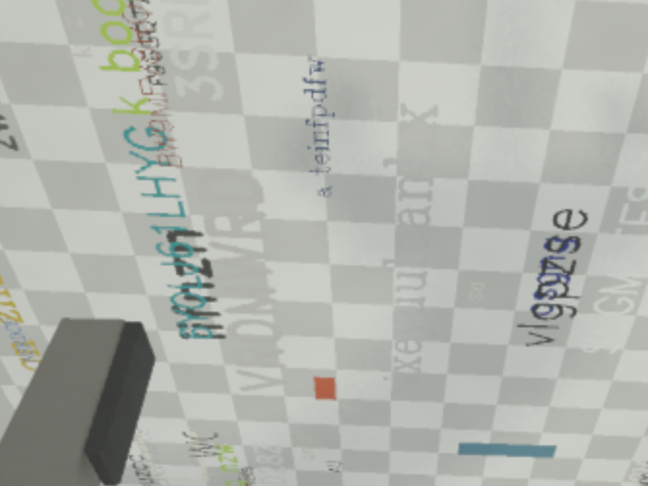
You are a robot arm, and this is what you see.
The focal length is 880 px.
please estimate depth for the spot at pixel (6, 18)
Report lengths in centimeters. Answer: 32.2
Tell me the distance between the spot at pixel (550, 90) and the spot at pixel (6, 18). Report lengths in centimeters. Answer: 19.7
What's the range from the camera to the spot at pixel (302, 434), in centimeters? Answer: 53.6
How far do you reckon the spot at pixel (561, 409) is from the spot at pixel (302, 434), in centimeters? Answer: 15.5
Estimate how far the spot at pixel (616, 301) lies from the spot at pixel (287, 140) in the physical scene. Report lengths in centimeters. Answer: 17.9
